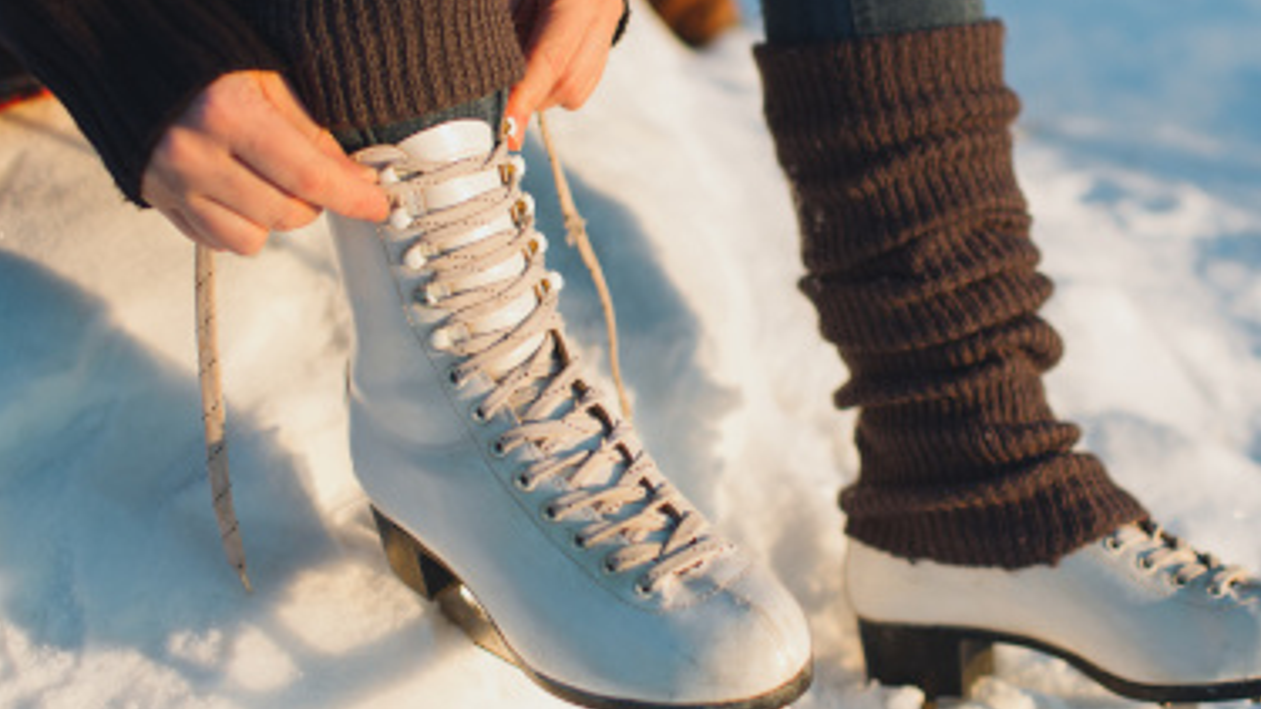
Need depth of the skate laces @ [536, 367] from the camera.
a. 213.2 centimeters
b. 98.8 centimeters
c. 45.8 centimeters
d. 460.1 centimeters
b

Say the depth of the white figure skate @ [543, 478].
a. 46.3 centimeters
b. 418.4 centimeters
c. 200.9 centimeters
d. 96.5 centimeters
d

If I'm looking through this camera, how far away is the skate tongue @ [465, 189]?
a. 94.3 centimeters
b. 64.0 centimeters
a

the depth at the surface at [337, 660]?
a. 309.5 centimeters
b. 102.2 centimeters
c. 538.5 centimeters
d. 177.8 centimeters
b

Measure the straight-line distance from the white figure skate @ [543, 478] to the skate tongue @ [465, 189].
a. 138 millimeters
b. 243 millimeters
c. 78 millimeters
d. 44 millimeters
a

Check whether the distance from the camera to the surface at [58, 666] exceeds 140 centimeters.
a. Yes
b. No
b

